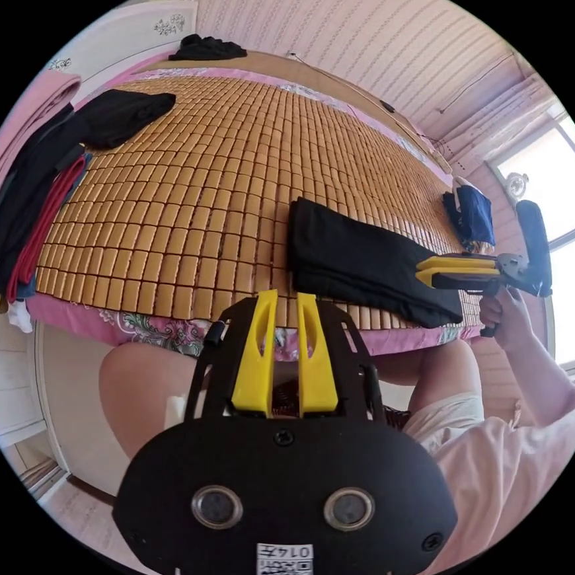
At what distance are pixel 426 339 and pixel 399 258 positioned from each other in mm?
259

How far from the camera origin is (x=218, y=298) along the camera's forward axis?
0.833ft

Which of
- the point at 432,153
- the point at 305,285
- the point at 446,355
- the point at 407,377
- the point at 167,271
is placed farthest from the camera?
the point at 432,153

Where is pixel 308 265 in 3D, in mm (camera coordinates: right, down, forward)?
(34, -37, 306)

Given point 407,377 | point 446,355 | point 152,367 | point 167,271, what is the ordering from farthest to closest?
point 407,377 → point 446,355 → point 167,271 → point 152,367

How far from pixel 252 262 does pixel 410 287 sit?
0.347 m

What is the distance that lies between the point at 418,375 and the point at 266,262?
0.664 m

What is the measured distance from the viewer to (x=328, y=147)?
47.3cm

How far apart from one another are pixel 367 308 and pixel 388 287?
0.231 feet

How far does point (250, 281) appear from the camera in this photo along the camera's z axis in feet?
0.914

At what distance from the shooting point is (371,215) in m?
0.434

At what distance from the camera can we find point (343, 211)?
394mm

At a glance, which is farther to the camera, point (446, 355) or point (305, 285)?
point (446, 355)

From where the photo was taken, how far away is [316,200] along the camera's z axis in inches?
14.72

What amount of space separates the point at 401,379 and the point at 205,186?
0.859 m

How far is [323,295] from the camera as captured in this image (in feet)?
1.014

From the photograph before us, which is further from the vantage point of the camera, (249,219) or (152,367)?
(249,219)

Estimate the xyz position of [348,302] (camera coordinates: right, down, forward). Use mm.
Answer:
(112, 27, 329)

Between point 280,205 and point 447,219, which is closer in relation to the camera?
point 280,205

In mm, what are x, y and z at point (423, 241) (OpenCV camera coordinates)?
(444, -153, 505)

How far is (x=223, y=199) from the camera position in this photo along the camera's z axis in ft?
0.987

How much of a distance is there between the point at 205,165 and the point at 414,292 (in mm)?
527

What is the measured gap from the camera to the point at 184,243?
260 mm
